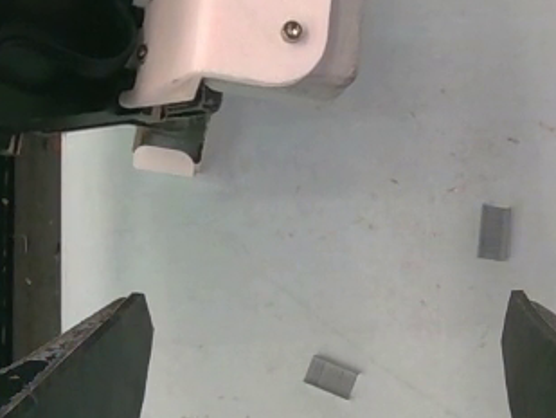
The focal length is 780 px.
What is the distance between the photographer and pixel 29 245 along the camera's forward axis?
37.5 centimetres

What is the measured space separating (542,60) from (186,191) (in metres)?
0.19

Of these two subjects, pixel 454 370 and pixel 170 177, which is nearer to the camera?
pixel 454 370

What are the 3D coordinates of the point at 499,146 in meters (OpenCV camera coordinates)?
(0.109, -0.030, 0.376)

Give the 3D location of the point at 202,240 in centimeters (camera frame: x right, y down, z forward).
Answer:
(-3.5, 1.5, 36.9)

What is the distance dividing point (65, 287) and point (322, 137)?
0.14 metres

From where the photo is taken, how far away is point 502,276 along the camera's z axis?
0.36 metres

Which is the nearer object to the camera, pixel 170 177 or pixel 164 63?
pixel 164 63

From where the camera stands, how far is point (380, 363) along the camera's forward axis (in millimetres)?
354

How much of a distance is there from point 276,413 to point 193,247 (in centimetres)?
8.6

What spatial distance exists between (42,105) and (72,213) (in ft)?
0.39

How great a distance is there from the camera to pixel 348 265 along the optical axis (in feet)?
1.20

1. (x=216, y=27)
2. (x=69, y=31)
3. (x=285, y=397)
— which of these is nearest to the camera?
(x=216, y=27)

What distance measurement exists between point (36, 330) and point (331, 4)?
0.23 m

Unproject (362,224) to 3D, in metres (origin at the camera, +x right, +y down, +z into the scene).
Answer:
(0.041, 0.007, 0.369)

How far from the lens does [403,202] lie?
37.1cm

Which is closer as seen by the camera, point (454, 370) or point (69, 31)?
point (69, 31)

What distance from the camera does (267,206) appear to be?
0.37 m

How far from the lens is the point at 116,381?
0.13 m

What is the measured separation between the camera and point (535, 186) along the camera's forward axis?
14.62 inches

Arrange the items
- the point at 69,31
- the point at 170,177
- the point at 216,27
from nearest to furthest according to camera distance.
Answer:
the point at 216,27, the point at 69,31, the point at 170,177

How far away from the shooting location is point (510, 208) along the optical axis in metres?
0.37

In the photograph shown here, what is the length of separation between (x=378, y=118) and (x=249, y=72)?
0.19 meters
